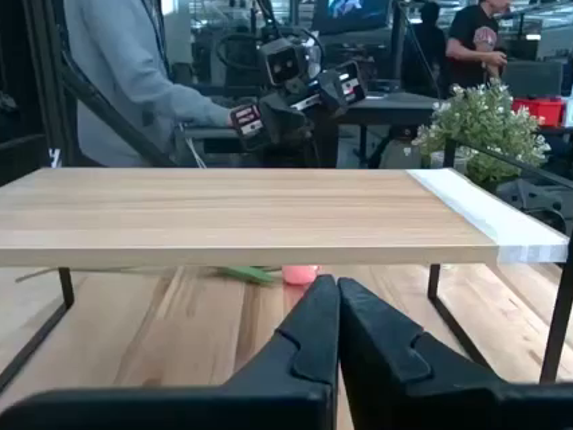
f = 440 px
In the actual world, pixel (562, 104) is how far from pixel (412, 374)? 2.588 meters
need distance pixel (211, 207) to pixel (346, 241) 0.105 meters
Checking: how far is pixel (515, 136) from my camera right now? 0.613 meters
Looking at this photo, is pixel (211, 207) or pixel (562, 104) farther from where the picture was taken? pixel (562, 104)
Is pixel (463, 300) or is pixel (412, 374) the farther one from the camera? pixel (463, 300)
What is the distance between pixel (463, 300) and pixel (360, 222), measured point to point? 0.255 meters
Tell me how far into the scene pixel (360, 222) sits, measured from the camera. 0.283 meters
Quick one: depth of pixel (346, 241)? 0.254 meters
